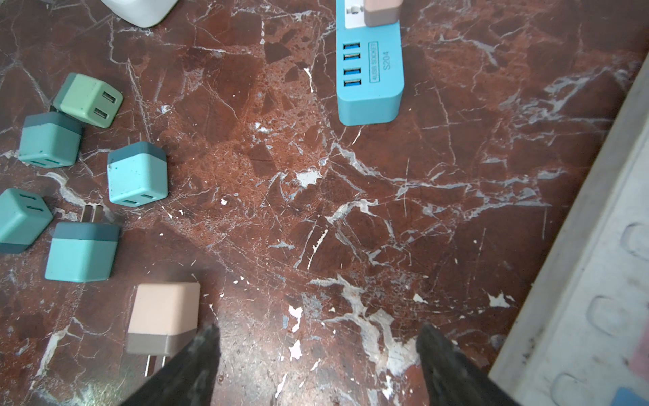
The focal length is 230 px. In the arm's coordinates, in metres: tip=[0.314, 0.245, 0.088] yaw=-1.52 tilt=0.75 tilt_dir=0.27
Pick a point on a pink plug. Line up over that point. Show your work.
Pink plug: pixel (163, 313)
Spot straight below the gripper: (334, 306)
Offset right in the picture ≈ -0.119 m
Offset up in the picture ≈ -0.004 m
Picture right, in the arm's axes = (cos(yaw), sin(yaw)) = (cos(-1.52), sin(-1.52)) = (0.051, -0.999)
Picture up, in the arm's axes = (-sin(yaw), cos(yaw)) = (0.999, 0.051)
Move = offset right × picture right + offset up × picture up = -0.119 × (0.051, -0.999) + (-0.004) × (0.999, 0.051) = (-0.010, 0.119) m
Goal = tip + move = (0.314, 0.245) + (-0.010, 0.119) = (0.304, 0.364) m
Distance to move = √((-0.010)² + 0.119²) = 0.119 m
Lined up before moving (within 0.02 m)? 0.119 ≥ 0.02, so no
